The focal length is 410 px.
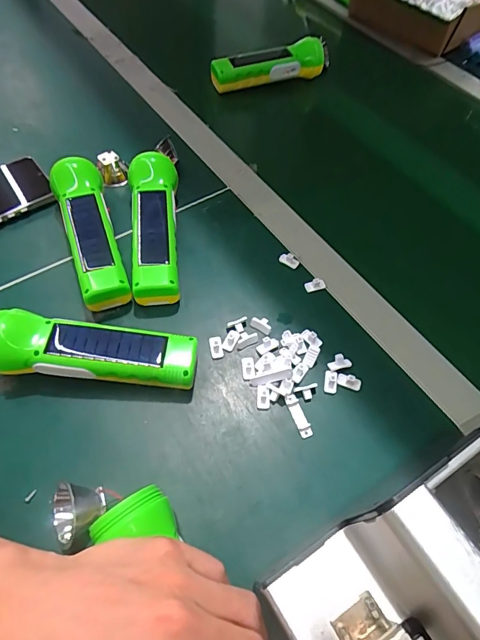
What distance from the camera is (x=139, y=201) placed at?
16.40 inches

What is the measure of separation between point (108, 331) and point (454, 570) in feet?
0.904

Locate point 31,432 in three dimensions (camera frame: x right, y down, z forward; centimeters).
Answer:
(-16.6, 9.0, 32.5)

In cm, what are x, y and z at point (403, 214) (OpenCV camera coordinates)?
(29.0, -18.8, 72.6)

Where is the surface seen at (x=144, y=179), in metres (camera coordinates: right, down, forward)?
(-0.097, -0.143, 0.414)

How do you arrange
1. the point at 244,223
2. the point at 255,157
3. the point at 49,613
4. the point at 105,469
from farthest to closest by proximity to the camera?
the point at 255,157 → the point at 244,223 → the point at 105,469 → the point at 49,613

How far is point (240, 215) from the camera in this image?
1.502 ft

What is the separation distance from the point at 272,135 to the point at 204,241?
390 mm

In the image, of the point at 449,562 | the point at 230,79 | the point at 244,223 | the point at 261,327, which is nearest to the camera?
the point at 449,562

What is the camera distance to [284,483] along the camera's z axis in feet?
1.021

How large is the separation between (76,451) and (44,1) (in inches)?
32.84

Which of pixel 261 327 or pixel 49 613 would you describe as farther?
pixel 261 327

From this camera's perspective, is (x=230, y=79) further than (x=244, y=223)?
Yes

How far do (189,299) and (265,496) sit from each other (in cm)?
19.2

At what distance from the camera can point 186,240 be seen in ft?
1.410

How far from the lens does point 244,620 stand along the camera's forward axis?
221 mm

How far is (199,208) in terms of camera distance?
0.465 metres

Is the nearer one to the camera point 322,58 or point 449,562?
point 449,562

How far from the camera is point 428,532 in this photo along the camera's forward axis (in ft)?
0.550

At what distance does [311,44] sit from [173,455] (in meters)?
0.599

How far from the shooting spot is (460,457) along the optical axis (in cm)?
18.6

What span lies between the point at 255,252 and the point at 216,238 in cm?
4.6

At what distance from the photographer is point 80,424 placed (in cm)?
32.8
